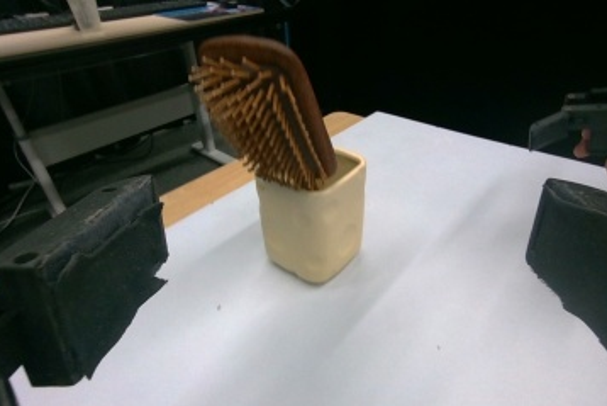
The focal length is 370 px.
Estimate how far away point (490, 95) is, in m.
0.908
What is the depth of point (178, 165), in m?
1.882
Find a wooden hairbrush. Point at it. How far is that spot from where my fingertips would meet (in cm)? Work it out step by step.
Where the fingertips would meet: pixel (336, 188), depth ~ 10.8 cm
Wooden hairbrush: pixel (253, 89), depth ~ 22.7 cm
Forward = object depth - fingertip depth = 22.7 - 10.8 = 11.9 cm
Right of the fingertips ~ -4.6 cm
Down from the fingertips ~ -6.6 cm
Straight-line distance = sqrt(forward**2 + right**2 + down**2) = sqrt(11.9**2 + (-4.6)**2 + (-6.6)**2) = 14.4 cm
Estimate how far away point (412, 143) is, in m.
0.609
